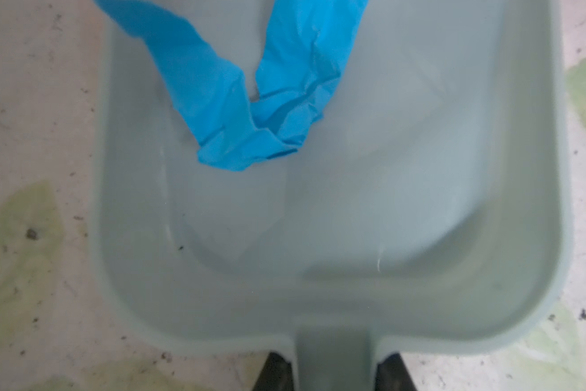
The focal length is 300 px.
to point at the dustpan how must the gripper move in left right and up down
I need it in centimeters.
Right: 1.8 cm; up: 2.1 cm
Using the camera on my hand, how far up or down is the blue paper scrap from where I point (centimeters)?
Up: 5.6 cm
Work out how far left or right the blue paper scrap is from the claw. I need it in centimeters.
Left: 2.4 cm
